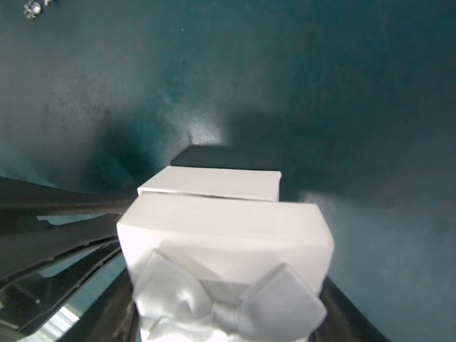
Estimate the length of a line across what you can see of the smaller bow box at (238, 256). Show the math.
Physical span ≈ 6.5 cm
Opposite edges: (123, 253), (330, 259)
Span in the image = √((330 - 123)² + (259 - 253)²) = 207 px
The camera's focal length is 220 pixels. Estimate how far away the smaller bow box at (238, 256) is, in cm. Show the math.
Depth = focal length · physical span / span in the image = 220 · 6.5 / 207 = 6.9 cm
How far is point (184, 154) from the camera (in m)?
0.140
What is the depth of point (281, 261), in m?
0.065
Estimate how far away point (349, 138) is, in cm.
10.9
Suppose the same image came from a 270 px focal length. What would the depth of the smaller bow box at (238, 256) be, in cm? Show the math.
Depth = focal length · physical span / span in the image = 270 · 6.5 / 207 = 8.5 cm
